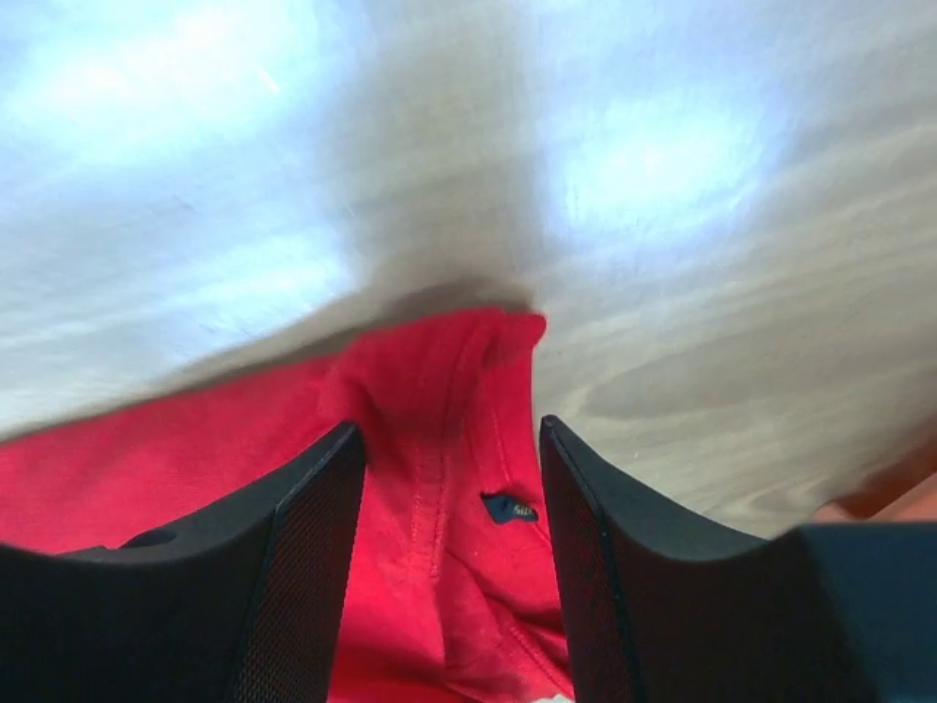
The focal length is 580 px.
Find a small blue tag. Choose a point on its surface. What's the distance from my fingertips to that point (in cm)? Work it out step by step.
Where the fingertips would meet: at (449, 430), depth ~ 14.9 cm
Small blue tag: at (508, 506), depth ~ 20.2 cm
Forward = object depth - fingertip depth = 20.2 - 14.9 = 5.3 cm
Right of the fingertips ~ 1.9 cm
Down from the fingertips ~ 3.4 cm
Distance = sqrt(forward**2 + right**2 + down**2) = sqrt(5.3**2 + 1.9**2 + 3.4**2) = 6.6 cm
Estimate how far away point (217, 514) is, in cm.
8.6
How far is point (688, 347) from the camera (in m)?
0.18
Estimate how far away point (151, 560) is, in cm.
6.1
